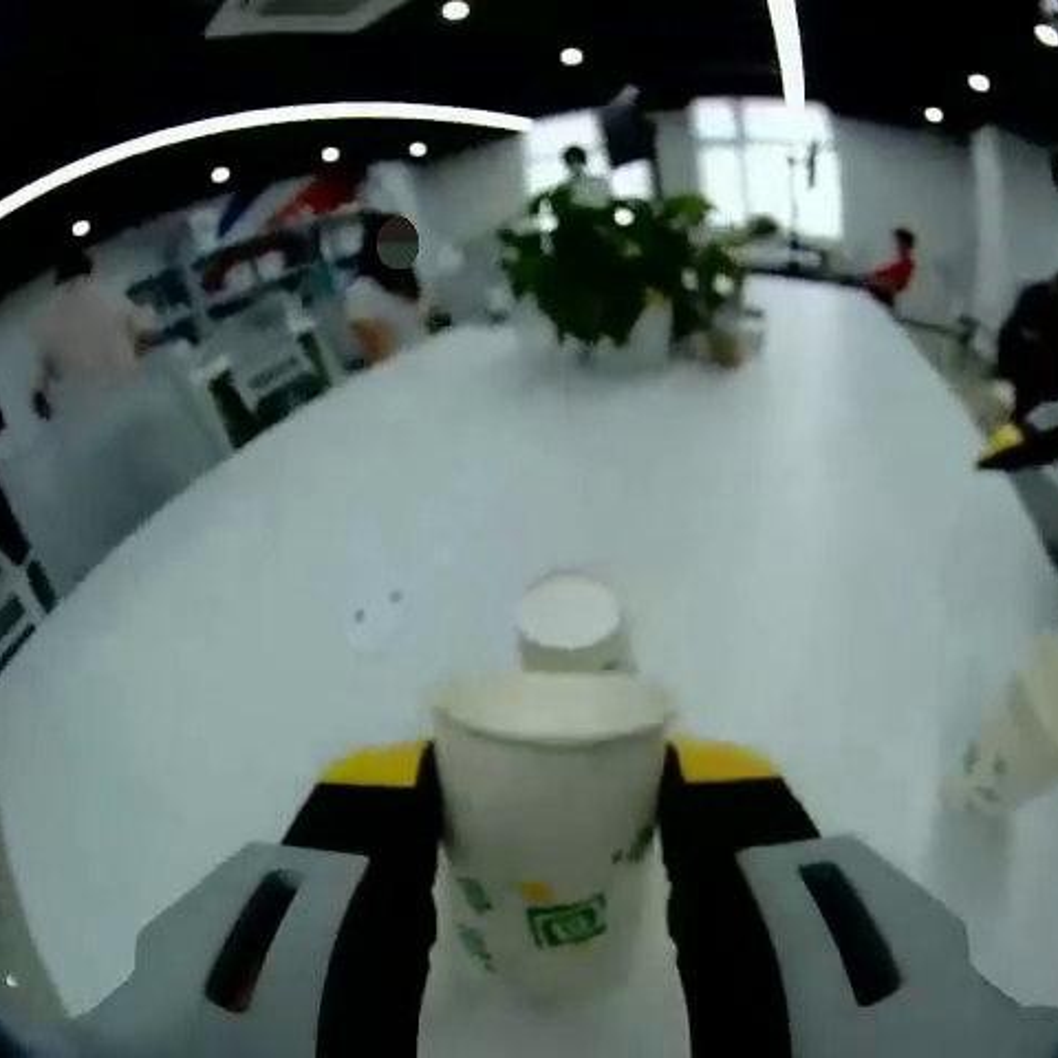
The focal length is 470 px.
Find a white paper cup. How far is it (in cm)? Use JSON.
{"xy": [567, 611], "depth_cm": 21.8}
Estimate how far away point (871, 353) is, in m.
0.71
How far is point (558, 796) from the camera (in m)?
0.07
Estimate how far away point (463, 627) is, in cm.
33.5
